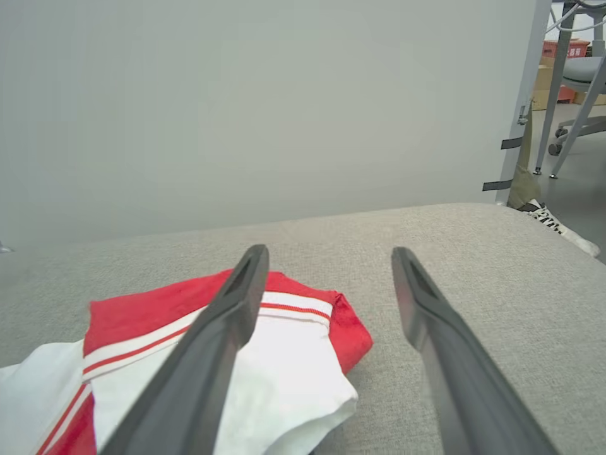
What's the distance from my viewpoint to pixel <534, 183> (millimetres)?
Around 771 mm.

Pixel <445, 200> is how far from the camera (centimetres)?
It's about 68.3 cm away.

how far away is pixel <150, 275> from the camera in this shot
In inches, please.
Roughly 13.8 in.

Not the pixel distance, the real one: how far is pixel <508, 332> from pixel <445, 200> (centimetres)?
Approximately 49.4 cm.

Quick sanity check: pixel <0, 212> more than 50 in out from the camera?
No

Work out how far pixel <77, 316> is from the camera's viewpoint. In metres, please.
About 0.301 m.

